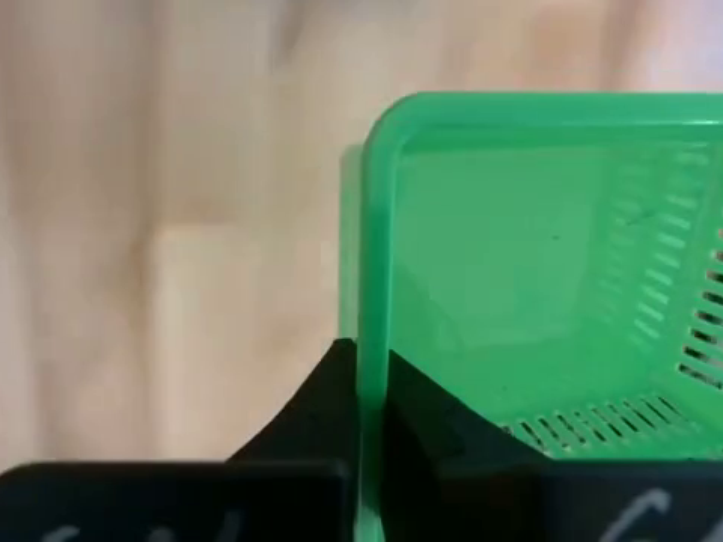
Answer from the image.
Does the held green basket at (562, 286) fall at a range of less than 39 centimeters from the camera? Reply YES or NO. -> YES.
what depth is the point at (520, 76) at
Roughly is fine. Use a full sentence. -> The distance from the camera to the point at (520, 76) is 25 centimeters.
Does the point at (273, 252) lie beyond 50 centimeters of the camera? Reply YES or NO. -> NO.
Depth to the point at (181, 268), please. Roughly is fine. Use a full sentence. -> Measured from the camera, the point at (181, 268) is 18 centimeters away.
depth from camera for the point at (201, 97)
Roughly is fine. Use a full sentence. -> The distance from the camera to the point at (201, 97) is 17 centimeters.
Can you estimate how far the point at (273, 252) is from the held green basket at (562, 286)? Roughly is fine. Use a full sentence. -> The actual distance between the held green basket at (562, 286) and the point at (273, 252) is close to 12 centimeters.
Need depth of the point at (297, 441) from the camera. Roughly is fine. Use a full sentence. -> Judging by eye, the point at (297, 441) is 6 centimeters from the camera.
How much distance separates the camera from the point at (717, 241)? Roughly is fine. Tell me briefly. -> The point at (717, 241) sits 19 centimeters from the camera.
